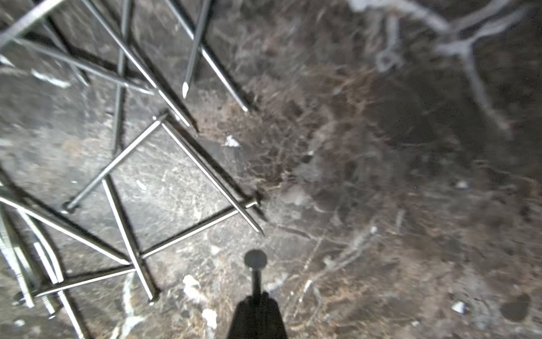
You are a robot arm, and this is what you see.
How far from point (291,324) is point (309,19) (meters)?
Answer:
0.15 metres
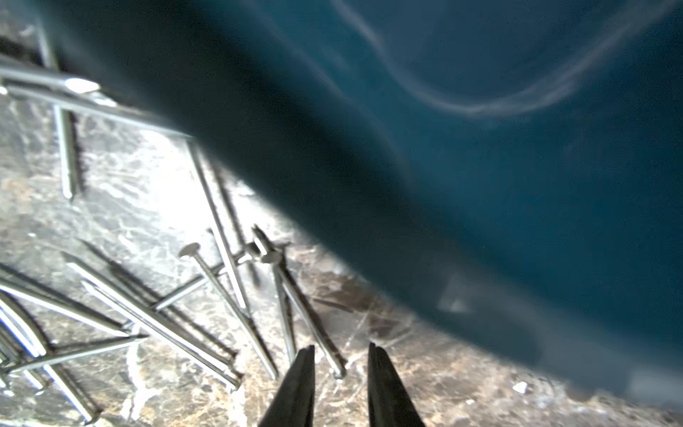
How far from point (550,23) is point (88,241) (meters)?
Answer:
0.16 metres
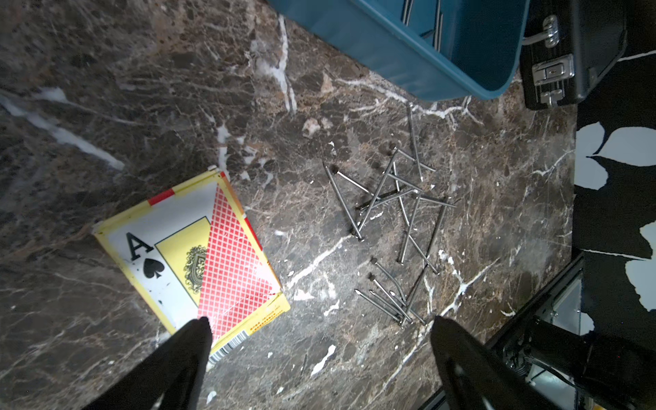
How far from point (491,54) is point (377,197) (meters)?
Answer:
0.17 metres
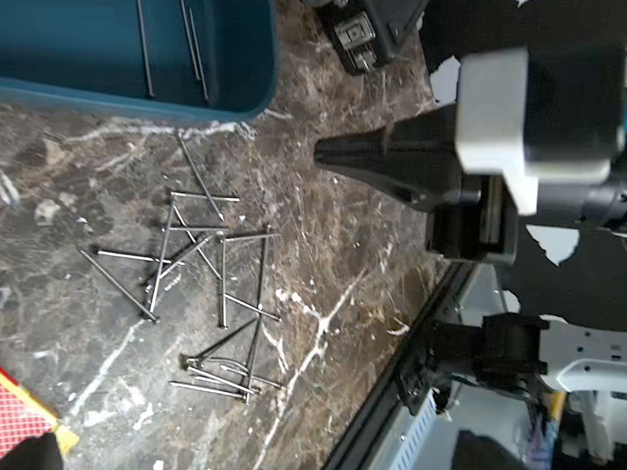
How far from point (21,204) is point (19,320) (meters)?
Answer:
0.07 metres
